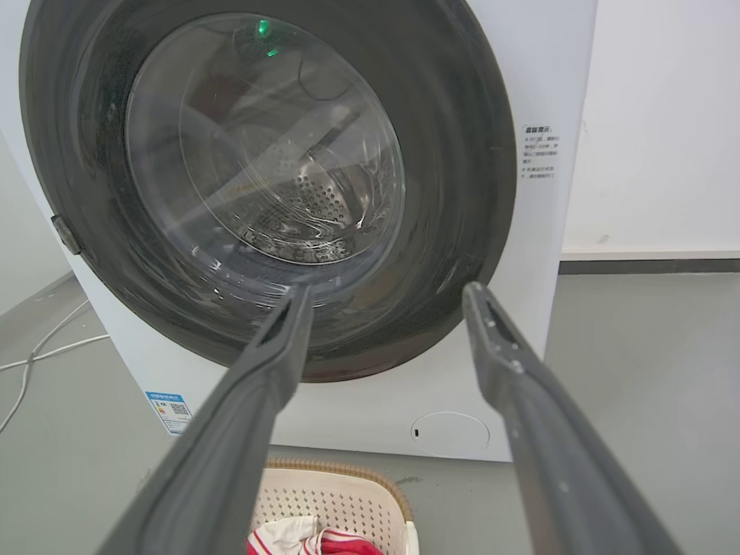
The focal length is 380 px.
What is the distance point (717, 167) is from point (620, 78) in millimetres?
319

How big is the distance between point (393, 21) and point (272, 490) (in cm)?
55.4

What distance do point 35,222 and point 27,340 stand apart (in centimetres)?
35.4

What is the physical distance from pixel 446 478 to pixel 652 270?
819 mm

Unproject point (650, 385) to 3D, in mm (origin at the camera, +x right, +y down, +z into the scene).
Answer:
(523, 201, 682)

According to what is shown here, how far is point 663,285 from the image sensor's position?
93.1 centimetres

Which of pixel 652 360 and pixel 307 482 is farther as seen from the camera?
pixel 652 360

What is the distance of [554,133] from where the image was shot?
32.7 cm

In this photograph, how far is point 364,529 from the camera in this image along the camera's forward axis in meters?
0.51

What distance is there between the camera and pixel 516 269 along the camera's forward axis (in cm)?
39.8

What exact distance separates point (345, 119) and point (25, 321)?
1.32 m

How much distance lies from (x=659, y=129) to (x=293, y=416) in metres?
0.96

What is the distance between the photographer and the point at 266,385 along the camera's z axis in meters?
0.09

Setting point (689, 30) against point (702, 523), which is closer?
point (702, 523)

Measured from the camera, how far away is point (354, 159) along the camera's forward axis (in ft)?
1.35

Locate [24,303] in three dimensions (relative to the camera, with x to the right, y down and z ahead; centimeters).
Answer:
(-105.1, 7.9, 115.1)

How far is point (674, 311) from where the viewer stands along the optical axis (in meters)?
0.84

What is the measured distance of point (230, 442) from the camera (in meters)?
0.07

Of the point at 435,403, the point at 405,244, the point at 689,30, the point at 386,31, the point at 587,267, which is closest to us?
the point at 386,31

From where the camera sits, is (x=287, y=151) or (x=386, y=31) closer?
(x=386, y=31)

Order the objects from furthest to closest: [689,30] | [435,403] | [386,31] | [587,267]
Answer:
1. [587,267]
2. [689,30]
3. [435,403]
4. [386,31]

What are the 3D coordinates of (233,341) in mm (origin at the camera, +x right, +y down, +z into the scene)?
(-174, 82, 492)

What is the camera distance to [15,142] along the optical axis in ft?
1.42
